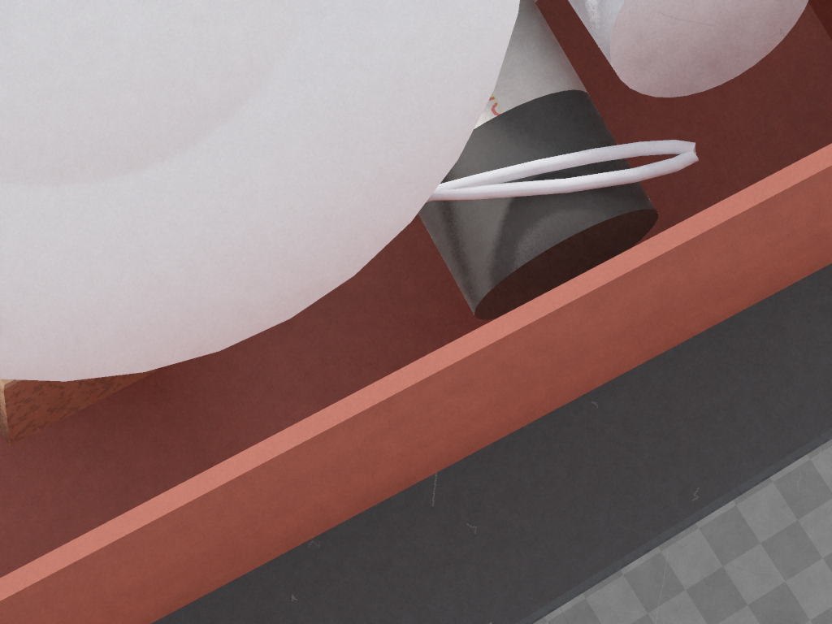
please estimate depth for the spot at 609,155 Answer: 21.9 in
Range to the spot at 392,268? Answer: 25.7 in
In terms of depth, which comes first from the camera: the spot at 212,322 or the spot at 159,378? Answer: the spot at 212,322
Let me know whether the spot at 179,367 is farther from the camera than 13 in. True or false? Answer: true
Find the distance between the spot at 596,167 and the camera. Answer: 22.2 in
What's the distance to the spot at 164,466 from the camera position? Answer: 25.1 in
